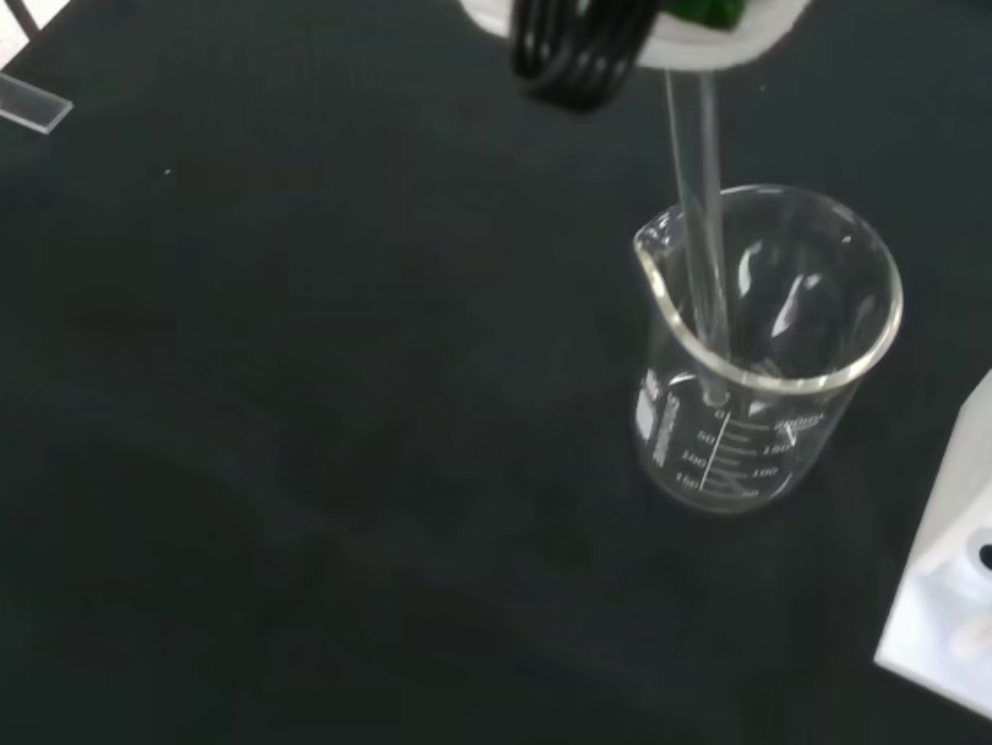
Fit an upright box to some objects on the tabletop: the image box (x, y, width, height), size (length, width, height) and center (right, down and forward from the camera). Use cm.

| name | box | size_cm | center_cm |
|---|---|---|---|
| clear glass beaker | [634, 185, 270, 329] | [6.7, 6.7, 9.9] | [7.8, -0.1, 34.1] |

